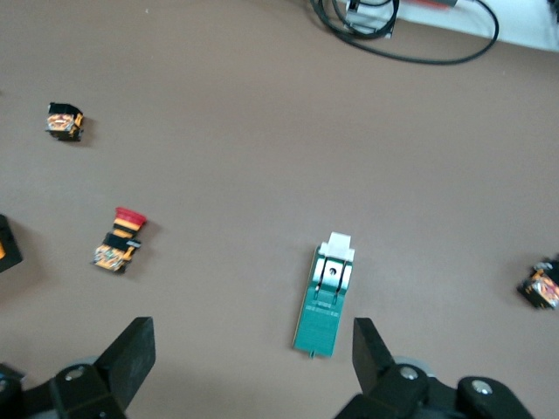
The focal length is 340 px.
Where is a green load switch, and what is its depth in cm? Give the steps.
Pixel: (333, 262)
Edge pixels: (307, 291), (343, 299)
Size in pixels = sqrt((343 - 307)**2 + (299 - 291)**2) = 37 px
Actual size ~ 4.2 cm
Distance = focal length * actual size / size in pixels = 340 * 4.2 / 37 = 38.6 cm
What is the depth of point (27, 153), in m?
0.462
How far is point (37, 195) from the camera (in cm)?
44.5
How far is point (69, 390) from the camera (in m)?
0.096
